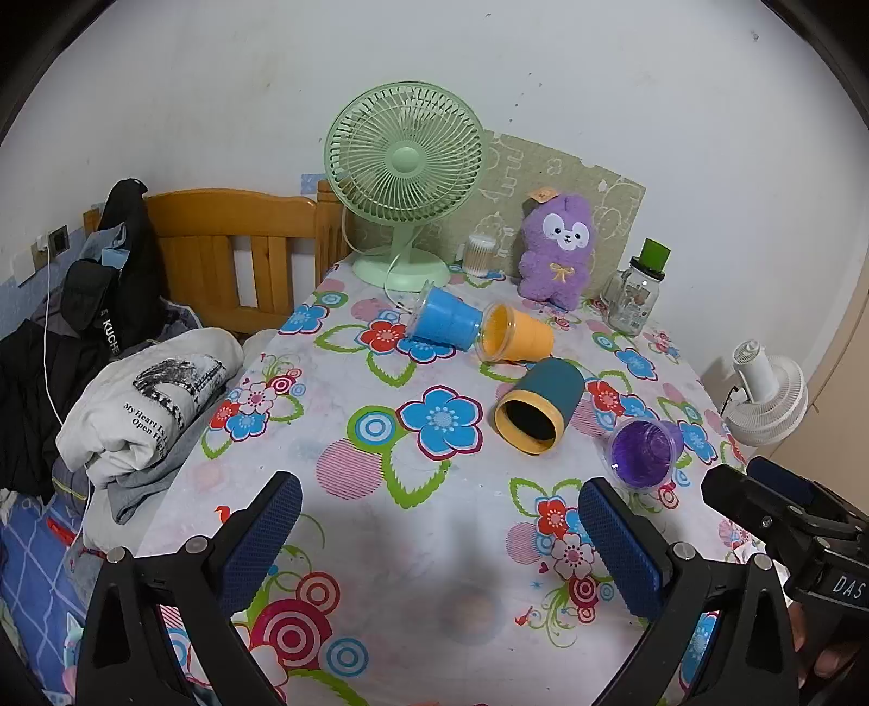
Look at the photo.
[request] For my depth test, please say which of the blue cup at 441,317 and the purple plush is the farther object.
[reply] The purple plush.
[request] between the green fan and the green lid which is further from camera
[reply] That's the green lid.
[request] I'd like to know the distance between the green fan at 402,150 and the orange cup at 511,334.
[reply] They're about 10.6 inches apart.
